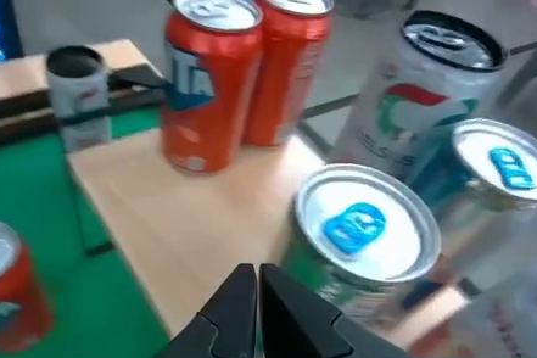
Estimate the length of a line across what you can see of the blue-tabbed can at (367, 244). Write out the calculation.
Actual size ≈ 5.3 cm
Edge pixels: (296, 195), (418, 279)
Size in pixels = √((418 − 296)² + (279 − 195)²) = 148 px
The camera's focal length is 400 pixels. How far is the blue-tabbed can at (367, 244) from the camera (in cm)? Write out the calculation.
Depth = focal length × actual size / size in pixels = 400 × 5.3 / 148 = 14.3 cm
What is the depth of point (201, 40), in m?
0.233
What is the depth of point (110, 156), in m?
0.319
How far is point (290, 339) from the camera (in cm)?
7.6
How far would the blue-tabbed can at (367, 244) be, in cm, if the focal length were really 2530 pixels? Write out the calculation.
Depth = focal length × actual size / size in pixels = 2530 × 5.3 / 148 = 90.6 cm
